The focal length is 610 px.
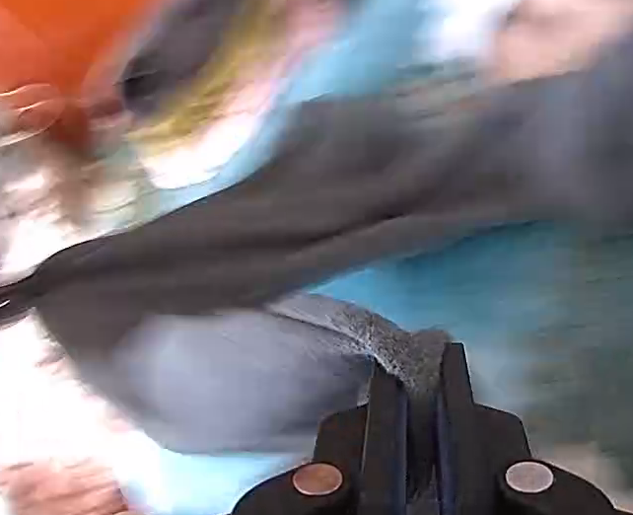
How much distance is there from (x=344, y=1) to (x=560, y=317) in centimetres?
56.0

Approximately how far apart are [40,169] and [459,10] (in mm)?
922

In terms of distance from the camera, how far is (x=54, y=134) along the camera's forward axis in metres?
1.114

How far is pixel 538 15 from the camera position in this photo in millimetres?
380

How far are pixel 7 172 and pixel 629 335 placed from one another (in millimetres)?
1094

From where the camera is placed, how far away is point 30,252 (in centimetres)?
91.4

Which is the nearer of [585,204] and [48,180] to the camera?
[585,204]

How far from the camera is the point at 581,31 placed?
1.180 feet

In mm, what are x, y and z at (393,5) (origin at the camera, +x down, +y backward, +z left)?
(-296, -667, -86)

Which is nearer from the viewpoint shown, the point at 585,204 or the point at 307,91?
the point at 585,204

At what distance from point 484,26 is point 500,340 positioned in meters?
0.227

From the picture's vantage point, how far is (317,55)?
72.0 cm

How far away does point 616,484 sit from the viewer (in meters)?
0.283

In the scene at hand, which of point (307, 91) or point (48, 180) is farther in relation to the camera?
point (48, 180)

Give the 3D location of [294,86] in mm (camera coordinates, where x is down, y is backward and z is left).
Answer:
(-207, -721, 30)

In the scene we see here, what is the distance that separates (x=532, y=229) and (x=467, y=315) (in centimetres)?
7.4

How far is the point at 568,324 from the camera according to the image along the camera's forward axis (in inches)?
13.70

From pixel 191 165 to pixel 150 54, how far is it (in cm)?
14.5

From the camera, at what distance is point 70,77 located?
1074 mm

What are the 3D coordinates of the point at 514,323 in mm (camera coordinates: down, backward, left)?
(44, -375, -126)

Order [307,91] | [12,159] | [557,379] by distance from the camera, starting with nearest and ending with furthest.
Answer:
[557,379] → [307,91] → [12,159]

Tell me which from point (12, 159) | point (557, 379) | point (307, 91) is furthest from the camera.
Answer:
point (12, 159)

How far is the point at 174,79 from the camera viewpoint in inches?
26.68
